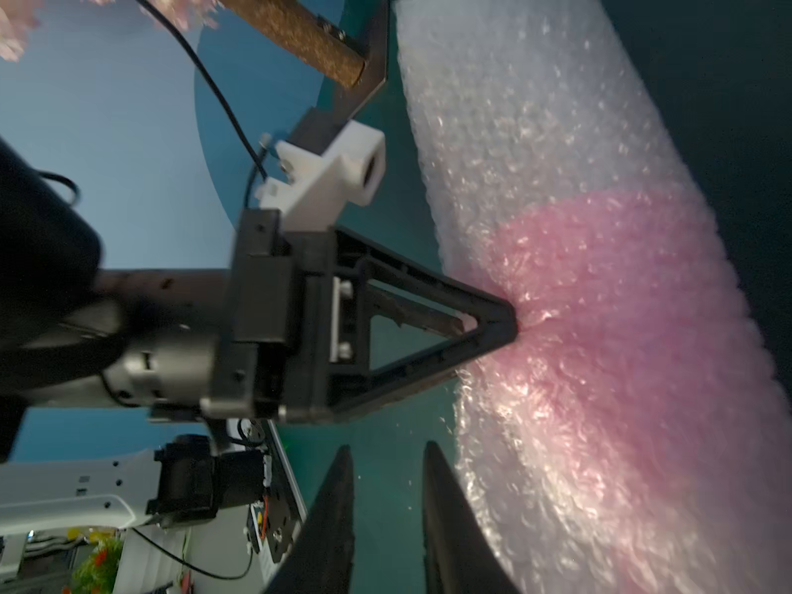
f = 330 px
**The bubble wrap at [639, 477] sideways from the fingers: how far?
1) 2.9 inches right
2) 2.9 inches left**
1)

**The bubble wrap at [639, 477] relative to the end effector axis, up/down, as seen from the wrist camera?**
0.3 inches down

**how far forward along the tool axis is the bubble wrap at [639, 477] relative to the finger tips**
0.2 inches

